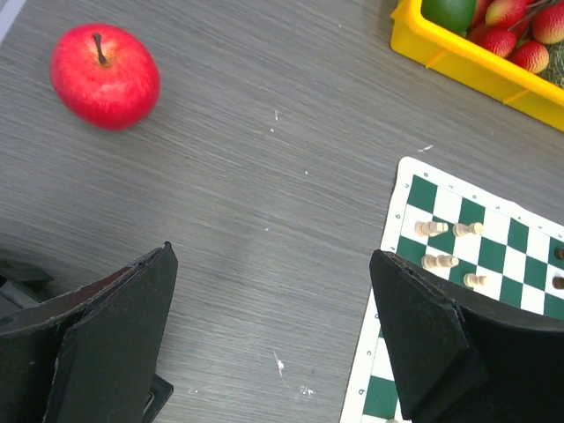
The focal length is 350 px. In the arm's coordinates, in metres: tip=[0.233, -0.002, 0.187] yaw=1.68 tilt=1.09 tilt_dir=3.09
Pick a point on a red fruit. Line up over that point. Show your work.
Red fruit: at (531, 56)
Where the gripper would land: (219, 267)
Offset right in the picture ≈ 0.340 m
Offset up in the picture ≈ 0.240 m
Picture right, in the arm's axes = (cos(yaw), sin(yaw)) = (cos(1.68), sin(1.68)) = (-0.109, 0.994)
Picture up, in the arm's axes = (-sin(yaw), cos(yaw)) = (-0.994, -0.109)
Move = offset right × picture right + offset up × picture up = 0.340 × (-0.109, 0.994) + 0.240 × (-0.994, -0.109) = (-0.276, 0.312) m
New position = tip + move = (0.233, -0.002) + (-0.276, 0.312) = (-0.043, 0.310) m
Distance to move = √((-0.276)² + 0.312²) = 0.417 m
Lined up before moving (within 0.02 m)? 0.417 ≥ 0.02, so no
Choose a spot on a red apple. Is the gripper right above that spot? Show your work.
Red apple: at (104, 72)
Where the gripper would land: (219, 267)
Offset right in the picture ≈ -0.096 m
Offset up in the picture ≈ 0.135 m
Picture right, in the arm's axes = (cos(yaw), sin(yaw)) = (cos(1.68), sin(1.68)) = (-0.109, 0.994)
Picture up, in the arm's axes = (-sin(yaw), cos(yaw)) = (-0.994, -0.109)
Move = offset right × picture right + offset up × picture up = -0.096 × (-0.109, 0.994) + 0.135 × (-0.994, -0.109) = (-0.124, -0.110) m
New position = tip + move = (0.233, -0.002) + (-0.124, -0.110) = (0.109, -0.112) m
Distance to move = √((-0.124)² + (-0.110)²) = 0.166 m
Lined up (within 0.02 m)? 0.166 ≥ 0.02, so no
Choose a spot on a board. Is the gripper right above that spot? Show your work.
Board: at (514, 251)
Where the gripper would land: (219, 267)
Offset right in the picture ≈ 0.360 m
Offset up in the picture ≈ 0.021 m
Picture right, in the arm's axes = (cos(yaw), sin(yaw)) = (cos(1.68), sin(1.68)) = (-0.109, 0.994)
Picture up, in the arm's axes = (-sin(yaw), cos(yaw)) = (-0.994, -0.109)
Move = offset right × picture right + offset up × picture up = 0.360 × (-0.109, 0.994) + 0.021 × (-0.994, -0.109) = (-0.060, 0.356) m
New position = tip + move = (0.233, -0.002) + (-0.060, 0.356) = (0.173, 0.354) m
Distance to move = √((-0.060)² + 0.356²) = 0.361 m
Lined up (within 0.02 m)? 0.361 ≥ 0.02, so no
